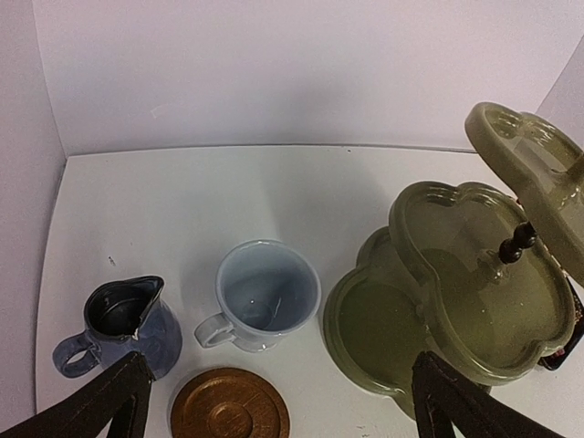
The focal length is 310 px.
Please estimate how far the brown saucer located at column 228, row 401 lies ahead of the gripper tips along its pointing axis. 90 mm.
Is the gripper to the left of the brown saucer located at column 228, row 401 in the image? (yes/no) No.
